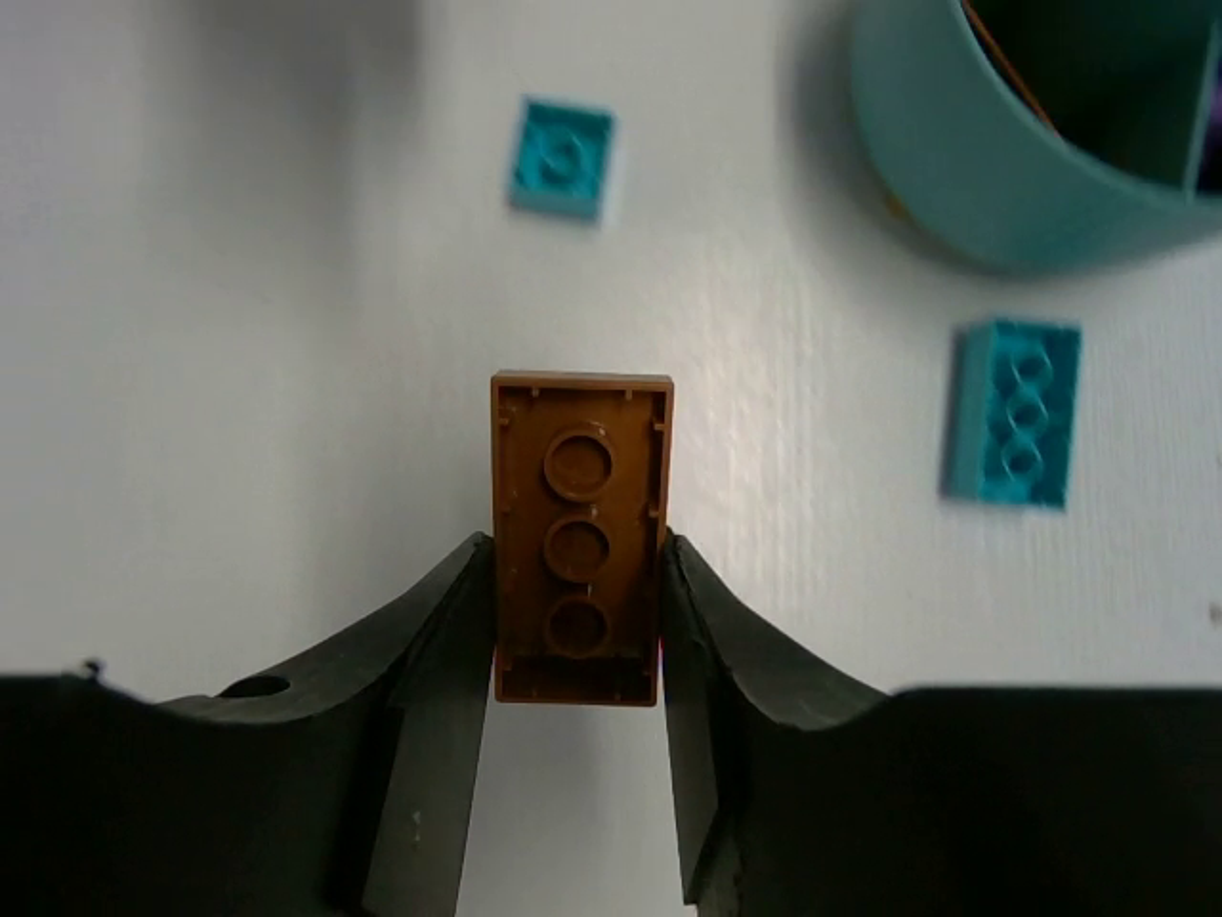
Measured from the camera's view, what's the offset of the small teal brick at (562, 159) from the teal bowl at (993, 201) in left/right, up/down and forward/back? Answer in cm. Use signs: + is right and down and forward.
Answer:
-12.7, -2.8, +4.0
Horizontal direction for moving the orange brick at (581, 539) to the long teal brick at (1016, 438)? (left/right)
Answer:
right
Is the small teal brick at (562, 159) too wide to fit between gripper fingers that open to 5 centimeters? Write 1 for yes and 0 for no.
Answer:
0
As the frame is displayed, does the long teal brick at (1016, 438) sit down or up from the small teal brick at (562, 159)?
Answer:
down
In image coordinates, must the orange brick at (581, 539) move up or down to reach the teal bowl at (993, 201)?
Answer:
up
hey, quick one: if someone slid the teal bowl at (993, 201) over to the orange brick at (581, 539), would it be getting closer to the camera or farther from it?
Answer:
closer
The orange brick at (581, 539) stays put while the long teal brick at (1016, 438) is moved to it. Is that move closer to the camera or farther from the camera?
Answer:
closer
